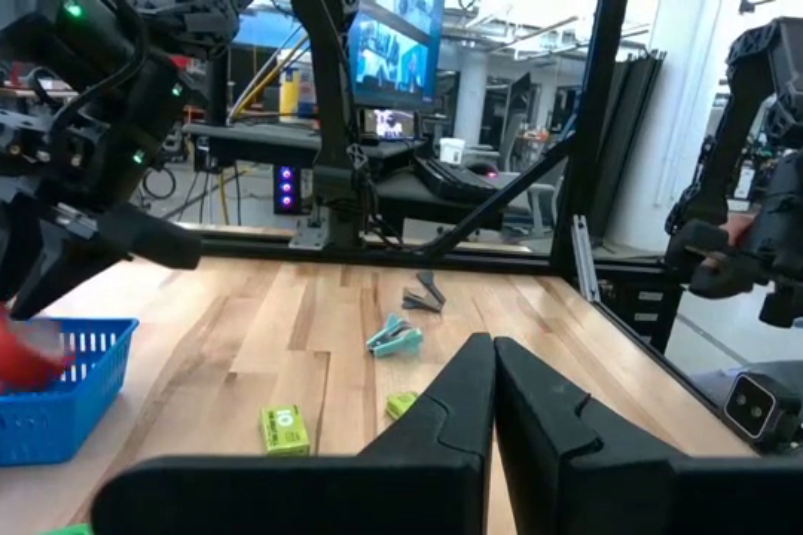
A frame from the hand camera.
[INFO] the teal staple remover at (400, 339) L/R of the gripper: left
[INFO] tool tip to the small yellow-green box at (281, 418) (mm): 297
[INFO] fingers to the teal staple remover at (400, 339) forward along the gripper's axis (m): 0.363
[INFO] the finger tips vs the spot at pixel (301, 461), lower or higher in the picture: higher
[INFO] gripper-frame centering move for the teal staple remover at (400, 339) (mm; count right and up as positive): (-63, -188)
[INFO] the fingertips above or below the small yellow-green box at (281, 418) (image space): above
